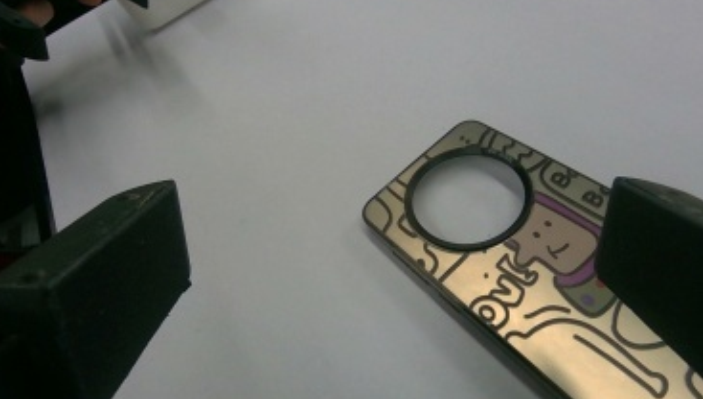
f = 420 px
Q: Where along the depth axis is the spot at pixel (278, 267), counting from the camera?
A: About 20.5 centimetres.
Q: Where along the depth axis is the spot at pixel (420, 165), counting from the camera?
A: About 20.2 centimetres.
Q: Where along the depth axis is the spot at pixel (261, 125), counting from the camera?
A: About 27.6 centimetres.
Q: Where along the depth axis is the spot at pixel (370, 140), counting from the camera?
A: About 23.7 centimetres.
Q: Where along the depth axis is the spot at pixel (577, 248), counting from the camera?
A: About 15.5 centimetres.
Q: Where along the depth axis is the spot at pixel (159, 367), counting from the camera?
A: About 19.3 centimetres.
